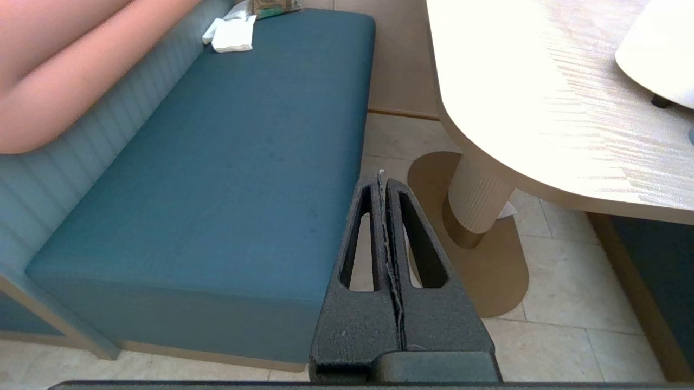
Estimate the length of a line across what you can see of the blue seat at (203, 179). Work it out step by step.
Physical span ≈ 83.0 cm
Opposite edges: (159, 344), (237, 52)
Apparent span = sqrt((237 - 159)^2 + (344 - 52)^2) = 302 px
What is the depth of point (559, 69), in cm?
52.6
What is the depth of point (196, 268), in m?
0.596
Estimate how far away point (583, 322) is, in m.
1.053
